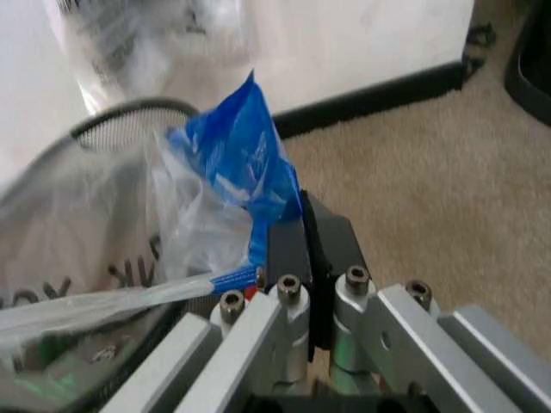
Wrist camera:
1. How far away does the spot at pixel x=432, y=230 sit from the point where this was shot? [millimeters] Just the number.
434
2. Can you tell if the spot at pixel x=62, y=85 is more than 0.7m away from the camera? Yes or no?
no
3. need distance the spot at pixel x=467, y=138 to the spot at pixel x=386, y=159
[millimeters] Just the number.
144
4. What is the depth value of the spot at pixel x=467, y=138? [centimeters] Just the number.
49.8
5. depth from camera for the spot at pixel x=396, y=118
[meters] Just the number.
0.554
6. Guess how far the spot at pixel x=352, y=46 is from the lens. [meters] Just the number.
0.490
